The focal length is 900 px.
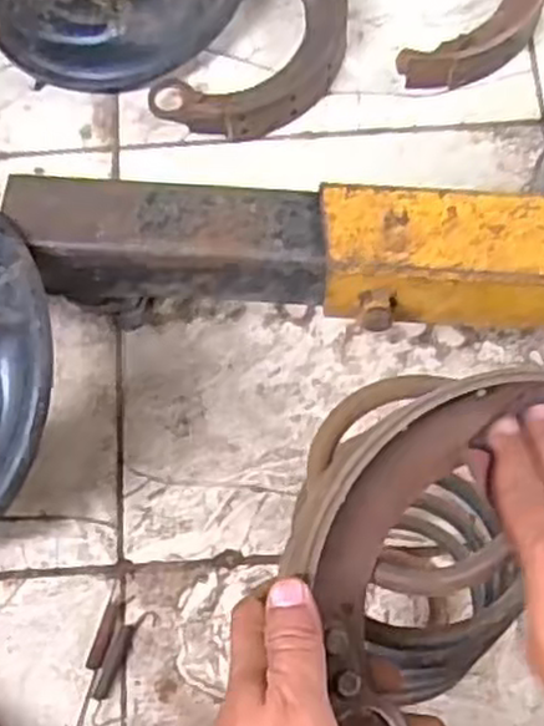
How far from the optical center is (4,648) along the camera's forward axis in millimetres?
685

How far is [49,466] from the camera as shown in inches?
29.68

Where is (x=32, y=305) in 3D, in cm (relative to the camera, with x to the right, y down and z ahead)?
(-16.2, -3.7, 61.9)

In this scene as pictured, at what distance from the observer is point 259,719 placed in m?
0.328

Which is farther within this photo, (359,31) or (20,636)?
(359,31)

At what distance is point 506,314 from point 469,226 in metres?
0.071

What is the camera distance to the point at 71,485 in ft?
2.448

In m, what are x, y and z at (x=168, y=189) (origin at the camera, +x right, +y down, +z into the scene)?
(-0.074, -0.122, 0.668)

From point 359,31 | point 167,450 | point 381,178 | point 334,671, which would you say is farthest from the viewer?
point 359,31

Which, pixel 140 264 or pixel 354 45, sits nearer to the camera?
pixel 140 264

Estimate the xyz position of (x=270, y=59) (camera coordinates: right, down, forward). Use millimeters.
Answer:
(-1, -290, 917)

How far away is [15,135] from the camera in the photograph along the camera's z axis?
0.883 metres

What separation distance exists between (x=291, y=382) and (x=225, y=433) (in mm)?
72

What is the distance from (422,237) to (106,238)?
0.220m

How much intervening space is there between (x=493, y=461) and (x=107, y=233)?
350mm

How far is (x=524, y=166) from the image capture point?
2.808 feet

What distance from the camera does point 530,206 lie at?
2.124ft

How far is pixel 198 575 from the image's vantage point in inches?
28.00

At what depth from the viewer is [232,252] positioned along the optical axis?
0.636m

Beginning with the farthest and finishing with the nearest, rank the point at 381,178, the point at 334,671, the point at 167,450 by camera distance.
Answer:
the point at 381,178 → the point at 167,450 → the point at 334,671

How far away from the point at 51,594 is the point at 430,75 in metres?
0.582

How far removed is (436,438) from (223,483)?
0.338 m

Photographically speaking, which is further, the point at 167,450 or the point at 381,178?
the point at 381,178
